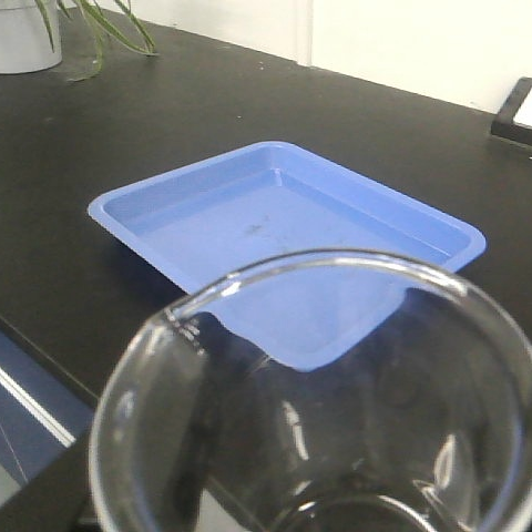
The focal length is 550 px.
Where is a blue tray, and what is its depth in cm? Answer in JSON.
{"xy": [264, 200], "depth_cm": 62.6}
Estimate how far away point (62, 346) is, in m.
0.430
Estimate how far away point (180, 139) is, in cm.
75.9
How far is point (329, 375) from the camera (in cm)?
12.2
